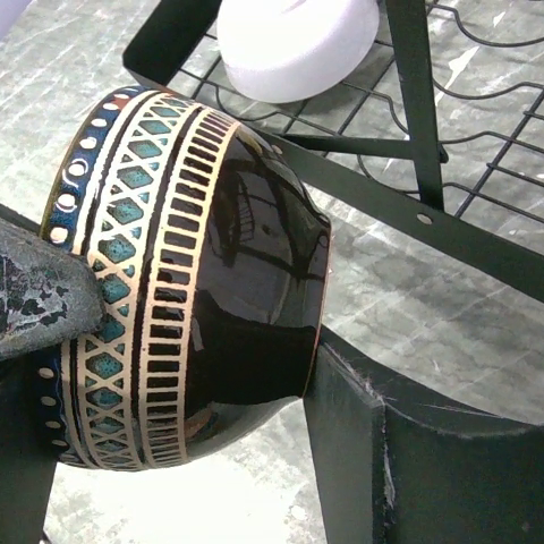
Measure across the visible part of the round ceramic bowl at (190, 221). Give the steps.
True span ≈ 8.5 cm
Edge pixels: (164, 466), (198, 103)
Apparent span = sqrt((198 - 164)^2 + (466 - 103)^2) = 365 px
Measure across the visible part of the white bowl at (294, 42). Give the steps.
True span ≈ 9.6 cm
Edge pixels: (220, 51), (367, 51)
Apparent span = 367 - 220 = 147 px
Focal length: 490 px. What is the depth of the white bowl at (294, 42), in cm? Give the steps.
Depth = focal length * true span / apparent span = 490 * 9.6 / 147 = 32.0 cm
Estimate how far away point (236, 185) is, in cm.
10.7
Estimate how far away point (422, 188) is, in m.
0.225
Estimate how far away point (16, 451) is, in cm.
10.4
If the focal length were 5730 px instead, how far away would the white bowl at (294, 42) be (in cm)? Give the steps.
Depth = focal length * true span / apparent span = 5730 * 9.6 / 147 = 374.2 cm
